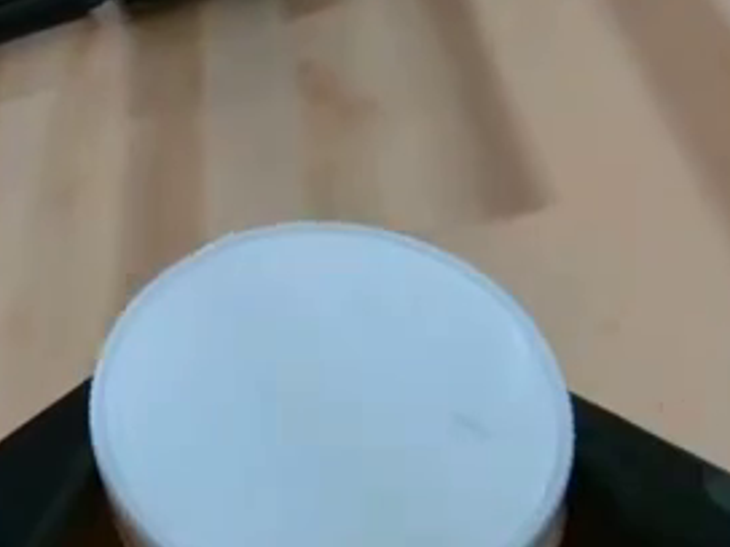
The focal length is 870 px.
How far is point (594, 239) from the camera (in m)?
0.300
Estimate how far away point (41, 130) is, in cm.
44.2
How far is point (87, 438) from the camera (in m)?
0.082
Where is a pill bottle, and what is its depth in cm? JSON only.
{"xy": [331, 462], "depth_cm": 7.6}
